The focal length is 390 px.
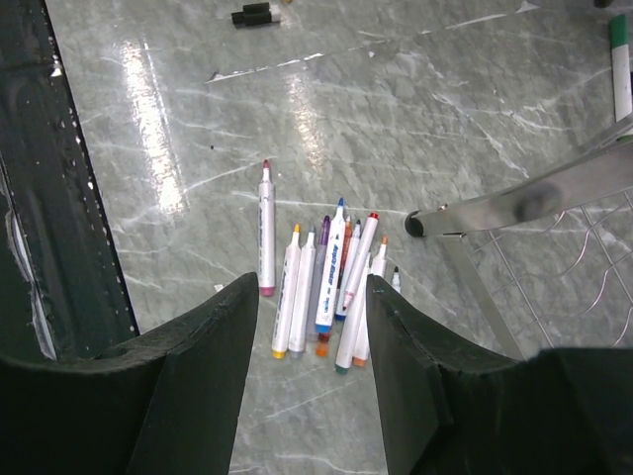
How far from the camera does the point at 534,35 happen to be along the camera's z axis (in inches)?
14.40

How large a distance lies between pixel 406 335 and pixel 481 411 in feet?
0.132

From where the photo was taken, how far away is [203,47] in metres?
0.330

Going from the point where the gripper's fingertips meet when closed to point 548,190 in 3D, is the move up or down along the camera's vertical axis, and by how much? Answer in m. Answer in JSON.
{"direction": "up", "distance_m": 0.040}

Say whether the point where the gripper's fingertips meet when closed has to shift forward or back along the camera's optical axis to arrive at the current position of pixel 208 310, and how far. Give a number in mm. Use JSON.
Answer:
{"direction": "back", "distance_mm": 43}

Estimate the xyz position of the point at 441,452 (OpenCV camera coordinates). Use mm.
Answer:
(19, 35, 62)

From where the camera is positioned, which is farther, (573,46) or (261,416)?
(573,46)

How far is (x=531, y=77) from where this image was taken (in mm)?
364

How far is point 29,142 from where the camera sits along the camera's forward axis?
30.9 cm

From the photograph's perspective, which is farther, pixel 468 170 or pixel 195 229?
pixel 468 170

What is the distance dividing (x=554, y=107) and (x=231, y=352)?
387 mm

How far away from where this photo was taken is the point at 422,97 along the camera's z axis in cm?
35.1

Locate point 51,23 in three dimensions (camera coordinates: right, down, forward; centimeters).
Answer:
(-22.3, -17.4, 31.6)

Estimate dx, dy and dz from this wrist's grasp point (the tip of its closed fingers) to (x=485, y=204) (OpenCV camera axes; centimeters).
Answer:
(9.8, -3.6, 7.5)

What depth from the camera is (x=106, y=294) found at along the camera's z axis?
31.4cm

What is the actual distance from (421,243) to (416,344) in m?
0.275

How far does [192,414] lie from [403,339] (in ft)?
0.153

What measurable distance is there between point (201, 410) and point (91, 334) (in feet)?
0.922

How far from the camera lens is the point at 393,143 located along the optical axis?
0.347 m

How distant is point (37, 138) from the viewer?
310 mm

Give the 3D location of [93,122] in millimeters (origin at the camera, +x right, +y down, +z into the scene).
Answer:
(-190, -93, 318)

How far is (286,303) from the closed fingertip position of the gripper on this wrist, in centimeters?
17.9

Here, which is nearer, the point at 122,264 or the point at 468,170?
the point at 122,264

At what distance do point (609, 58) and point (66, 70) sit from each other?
1.619 feet

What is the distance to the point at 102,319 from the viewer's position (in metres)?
0.313
